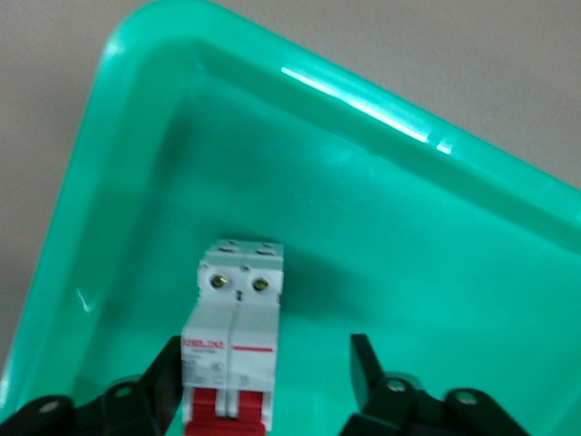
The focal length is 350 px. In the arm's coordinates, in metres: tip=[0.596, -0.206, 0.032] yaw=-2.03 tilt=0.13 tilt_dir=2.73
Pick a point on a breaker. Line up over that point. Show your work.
Breaker: pixel (232, 344)
Where the gripper would land: (269, 347)
Gap right in the image ~ -0.012 m
Gap up in the image ~ 0.021 m
Image right, in the arm's axes = (cos(yaw), sin(yaw)) = (cos(-2.03), sin(-2.03)) = (-0.443, -0.896)
Image up, in the arm's axes = (-sin(yaw), cos(yaw)) = (0.896, -0.443)
Move = gap right * image right + gap up * image up = -0.012 * (-0.443, -0.896) + 0.021 * (0.896, -0.443) = (0.024, 0.001) m
New position = tip + move = (0.596, -0.206) + (0.024, 0.001) = (0.620, -0.205) m
Length of the move = sqrt(0.024**2 + 0.001**2) = 0.024 m
Already lined up (within 0.02 m)? 0.024 >= 0.02, so no
